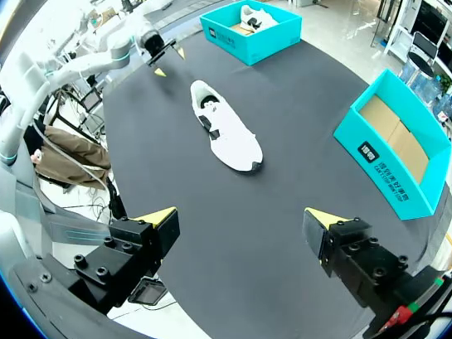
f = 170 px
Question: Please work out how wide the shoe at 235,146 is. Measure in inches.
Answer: It's about 3.7 in across.

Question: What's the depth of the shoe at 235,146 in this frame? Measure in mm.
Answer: The shoe at 235,146 sits about 434 mm away.

